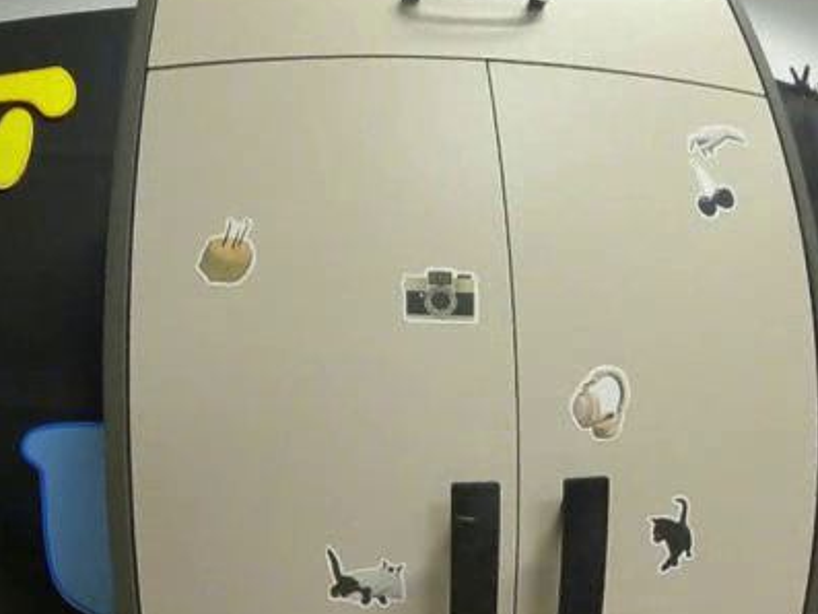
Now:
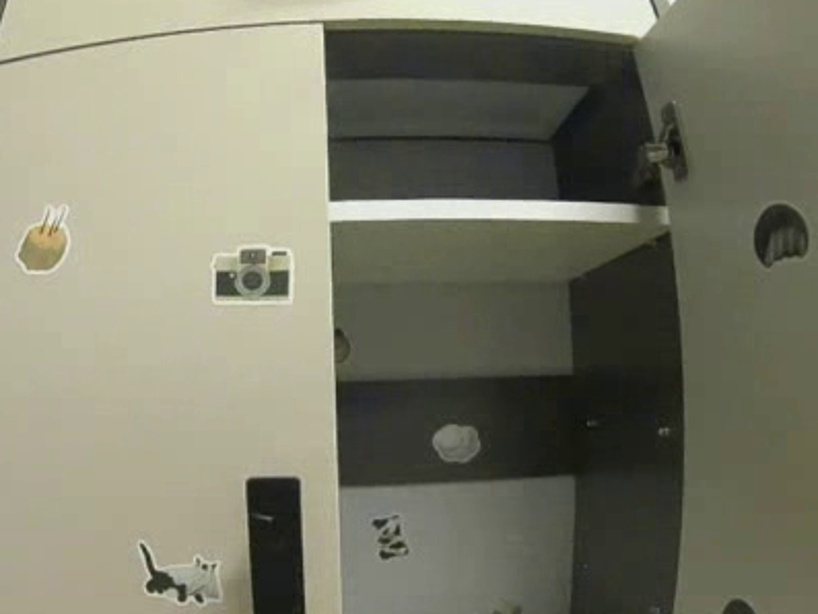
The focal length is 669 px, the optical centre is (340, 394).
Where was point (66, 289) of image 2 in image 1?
[250, 301]
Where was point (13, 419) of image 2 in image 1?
[193, 428]
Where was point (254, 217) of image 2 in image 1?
[437, 240]
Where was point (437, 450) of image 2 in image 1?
hidden
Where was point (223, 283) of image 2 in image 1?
[412, 302]
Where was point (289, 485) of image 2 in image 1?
[489, 489]
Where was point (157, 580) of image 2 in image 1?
[342, 584]
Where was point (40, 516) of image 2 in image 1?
[219, 525]
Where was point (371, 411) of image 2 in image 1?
hidden
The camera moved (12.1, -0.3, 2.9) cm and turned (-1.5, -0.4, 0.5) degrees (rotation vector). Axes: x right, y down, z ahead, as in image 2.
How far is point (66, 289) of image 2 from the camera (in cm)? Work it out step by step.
Same point in image 1: (250, 301)
Lens distortion: too large to triangulate
Estimated depth ≈ 39.8 cm
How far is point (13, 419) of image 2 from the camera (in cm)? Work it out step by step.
Same point in image 1: (193, 428)
Lens distortion: too large to triangulate
Estimated depth ≈ 39.9 cm
